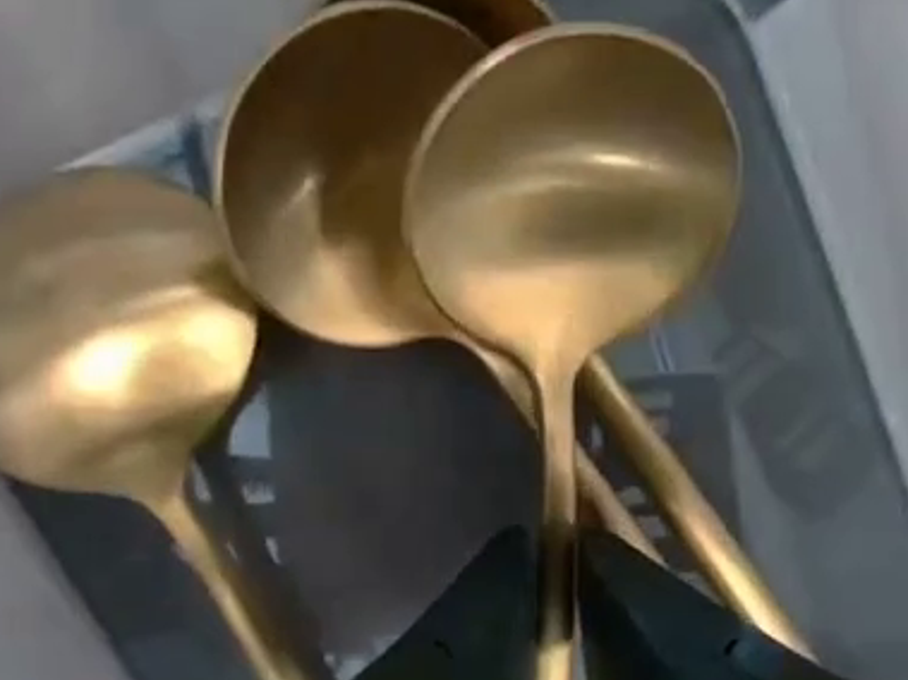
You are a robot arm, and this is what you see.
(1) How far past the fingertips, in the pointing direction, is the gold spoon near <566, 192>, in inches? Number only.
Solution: 0.3
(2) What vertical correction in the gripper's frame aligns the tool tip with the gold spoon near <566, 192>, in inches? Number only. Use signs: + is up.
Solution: 1.9
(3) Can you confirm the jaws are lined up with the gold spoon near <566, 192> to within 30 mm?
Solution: No.
